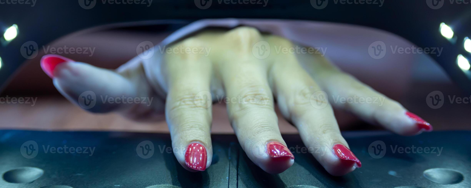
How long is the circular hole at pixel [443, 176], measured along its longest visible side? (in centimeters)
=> 1.5 cm.
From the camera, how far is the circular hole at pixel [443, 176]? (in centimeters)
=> 13.6 cm.
